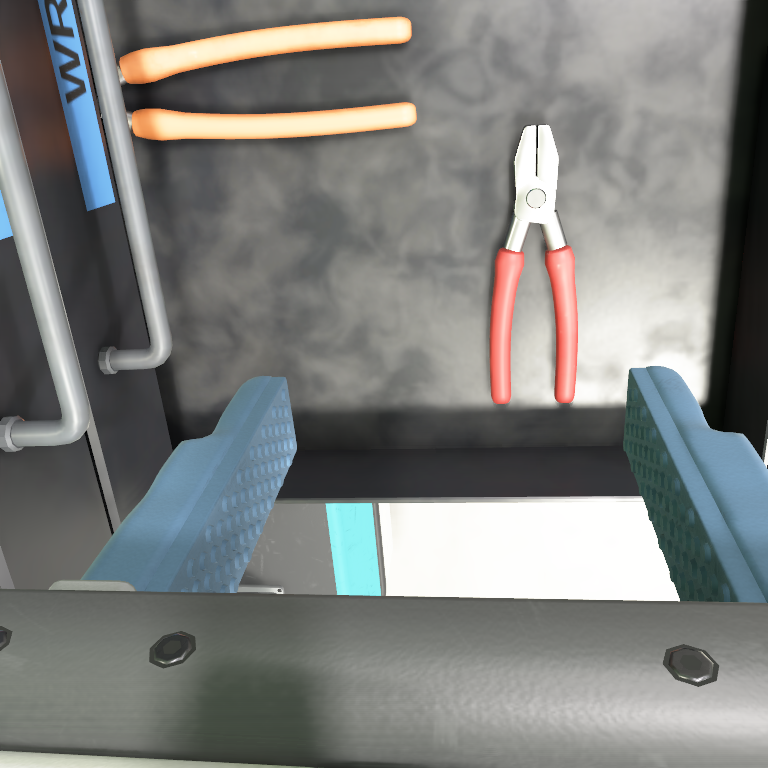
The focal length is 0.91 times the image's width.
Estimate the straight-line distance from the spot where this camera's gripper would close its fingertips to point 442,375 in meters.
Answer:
0.31

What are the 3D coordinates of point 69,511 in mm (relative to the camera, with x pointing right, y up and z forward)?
(-141, -57, 316)

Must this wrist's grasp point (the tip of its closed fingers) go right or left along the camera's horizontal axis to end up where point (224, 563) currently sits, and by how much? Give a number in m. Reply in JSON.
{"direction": "left", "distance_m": 0.044}

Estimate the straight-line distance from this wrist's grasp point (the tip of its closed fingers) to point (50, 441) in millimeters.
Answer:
178

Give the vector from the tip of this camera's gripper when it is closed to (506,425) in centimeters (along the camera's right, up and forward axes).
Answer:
(6.7, -2.2, 31.9)

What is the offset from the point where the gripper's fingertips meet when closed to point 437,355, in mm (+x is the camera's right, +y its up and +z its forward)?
(19, 25, 305)

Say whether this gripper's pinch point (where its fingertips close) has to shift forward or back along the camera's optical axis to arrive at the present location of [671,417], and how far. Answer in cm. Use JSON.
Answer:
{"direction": "back", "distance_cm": 3.1}

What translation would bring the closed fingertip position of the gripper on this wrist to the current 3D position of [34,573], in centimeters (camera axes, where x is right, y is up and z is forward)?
(-16.0, -7.2, 12.7)

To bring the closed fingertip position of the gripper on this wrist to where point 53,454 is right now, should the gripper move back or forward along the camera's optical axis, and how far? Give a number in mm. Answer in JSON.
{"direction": "forward", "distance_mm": 142}

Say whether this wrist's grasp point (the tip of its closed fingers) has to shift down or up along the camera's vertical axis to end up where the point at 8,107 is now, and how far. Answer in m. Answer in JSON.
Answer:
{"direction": "up", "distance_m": 0.094}

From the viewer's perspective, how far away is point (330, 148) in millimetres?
424

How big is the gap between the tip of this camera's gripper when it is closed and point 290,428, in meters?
0.04

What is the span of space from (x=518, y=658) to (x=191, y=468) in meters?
0.08

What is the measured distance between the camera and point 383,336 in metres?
0.47

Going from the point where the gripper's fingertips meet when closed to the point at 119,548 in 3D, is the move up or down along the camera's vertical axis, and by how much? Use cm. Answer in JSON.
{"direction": "down", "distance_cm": 1.9}

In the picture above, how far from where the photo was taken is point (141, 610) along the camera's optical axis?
78mm

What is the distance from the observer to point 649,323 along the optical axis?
443 mm

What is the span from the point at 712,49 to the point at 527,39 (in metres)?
0.10

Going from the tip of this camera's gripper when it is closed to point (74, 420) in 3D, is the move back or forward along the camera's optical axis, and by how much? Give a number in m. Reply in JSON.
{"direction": "forward", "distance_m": 0.100}

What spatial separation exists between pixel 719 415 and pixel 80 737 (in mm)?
468
